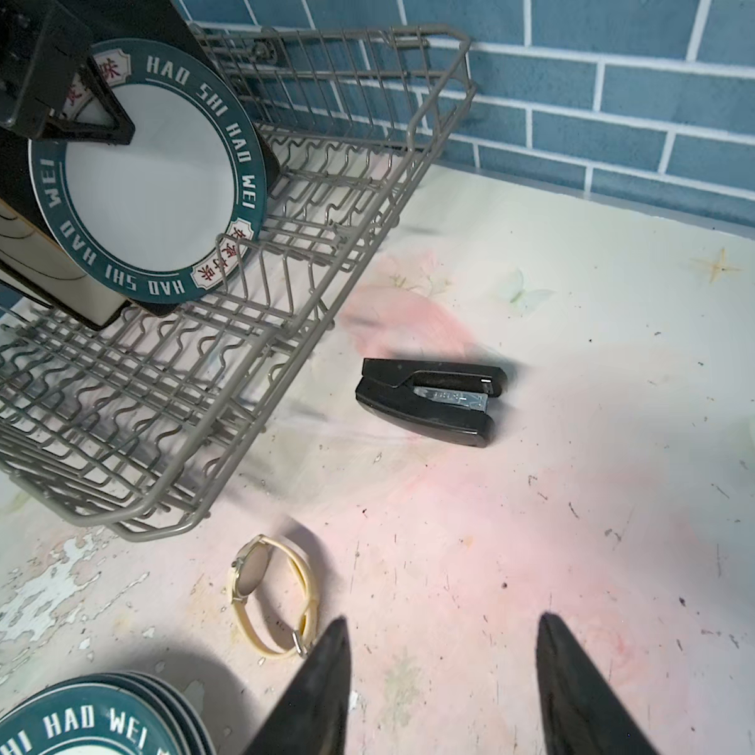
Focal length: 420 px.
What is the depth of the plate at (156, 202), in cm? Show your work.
True span ≈ 18.2 cm
Edges: (89, 272), (217, 76)
Apparent span = √((217 - 89)² + (272 - 76)²) = 234 px
Distance from the camera = focal length · true span / apparent span = 420 · 18.2 / 234 = 32.7 cm
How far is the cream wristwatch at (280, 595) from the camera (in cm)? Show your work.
True span ≈ 5.6 cm
Edges: (231, 599), (318, 592)
Apparent span = √((318 - 231)² + (599 - 592)²) = 87 px
Distance from the camera = focal length · true span / apparent span = 420 · 5.6 / 87 = 27.0 cm
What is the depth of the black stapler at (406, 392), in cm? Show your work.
True span ≈ 9.2 cm
Edges: (357, 384), (486, 407)
Apparent span = √((486 - 357)² + (407 - 384)²) = 131 px
Distance from the camera = focal length · true span / apparent span = 420 · 9.2 / 131 = 29.5 cm
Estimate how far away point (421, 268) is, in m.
0.382
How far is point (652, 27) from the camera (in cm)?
30.1
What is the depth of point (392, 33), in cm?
39.0
